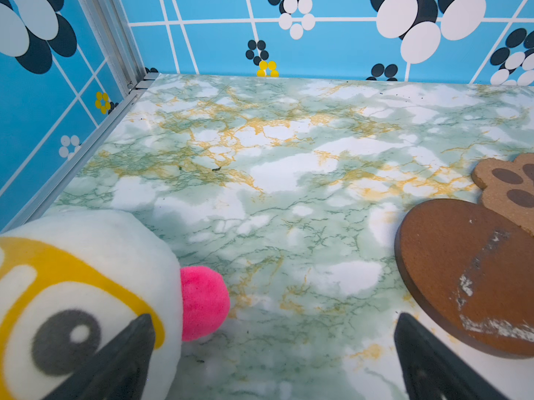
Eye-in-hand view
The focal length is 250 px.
[INFO] TCP to the brown disc located at (484, 278) along tool axis: 2.7 inches.
[INFO] the brown disc located at (484, 278) left/right from fingers: 6.1 inches right.
